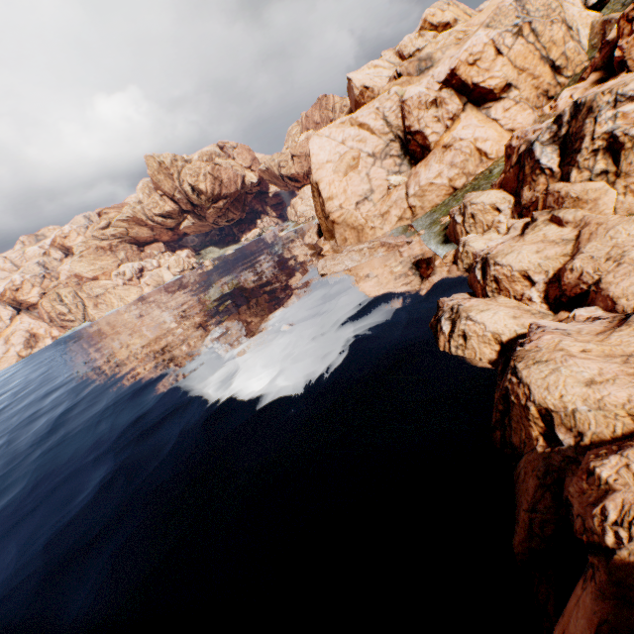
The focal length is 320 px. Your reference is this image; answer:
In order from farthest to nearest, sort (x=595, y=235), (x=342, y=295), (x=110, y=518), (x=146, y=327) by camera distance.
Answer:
1. (x=146, y=327)
2. (x=342, y=295)
3. (x=110, y=518)
4. (x=595, y=235)

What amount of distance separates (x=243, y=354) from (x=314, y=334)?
8.04 meters

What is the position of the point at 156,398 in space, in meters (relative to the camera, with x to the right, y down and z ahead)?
(-15.81, 8.02, 31.12)

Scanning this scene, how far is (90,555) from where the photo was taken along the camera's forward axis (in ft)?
54.5

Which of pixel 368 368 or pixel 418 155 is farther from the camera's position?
pixel 418 155

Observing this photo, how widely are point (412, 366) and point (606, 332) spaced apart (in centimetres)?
957

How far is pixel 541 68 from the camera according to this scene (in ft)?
155

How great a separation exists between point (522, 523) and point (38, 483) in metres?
34.0

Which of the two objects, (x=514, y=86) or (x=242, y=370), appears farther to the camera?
(x=514, y=86)

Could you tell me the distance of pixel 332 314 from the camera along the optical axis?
103 feet

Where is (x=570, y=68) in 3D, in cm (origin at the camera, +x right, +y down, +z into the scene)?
(3808, -3733, 4769)

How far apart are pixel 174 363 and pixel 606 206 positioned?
4173 cm

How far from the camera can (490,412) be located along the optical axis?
14.2 meters

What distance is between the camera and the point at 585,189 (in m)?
20.2

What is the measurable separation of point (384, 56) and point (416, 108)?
30185 mm

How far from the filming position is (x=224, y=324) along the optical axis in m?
44.0

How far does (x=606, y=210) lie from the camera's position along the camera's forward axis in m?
20.0

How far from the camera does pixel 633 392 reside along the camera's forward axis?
8531mm

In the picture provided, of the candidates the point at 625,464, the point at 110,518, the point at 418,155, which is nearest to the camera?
the point at 625,464

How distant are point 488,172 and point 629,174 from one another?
26667mm

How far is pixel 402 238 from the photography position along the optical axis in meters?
44.4

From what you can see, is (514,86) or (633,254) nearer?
(633,254)

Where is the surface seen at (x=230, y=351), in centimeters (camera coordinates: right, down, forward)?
(-933, 368, 3412)
